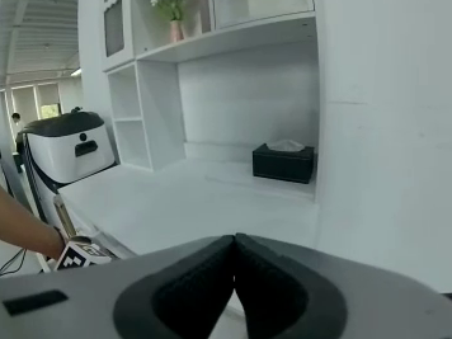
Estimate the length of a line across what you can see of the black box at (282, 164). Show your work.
True span: about 13.9 cm
Opposite edges: (280, 179), (286, 140)
Span in the image = sqrt((286 - 280)^2 + (179 - 140)^2) = 39 px
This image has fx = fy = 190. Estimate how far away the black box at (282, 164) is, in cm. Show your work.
Depth = focal length * true span / span in the image = 190 * 13.9 / 39 = 67.7 cm
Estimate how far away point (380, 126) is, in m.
0.552
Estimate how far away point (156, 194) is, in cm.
63.1
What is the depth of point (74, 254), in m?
0.262
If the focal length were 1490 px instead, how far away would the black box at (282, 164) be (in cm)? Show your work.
Depth = focal length * true span / span in the image = 1490 * 13.9 / 39 = 531.1 cm
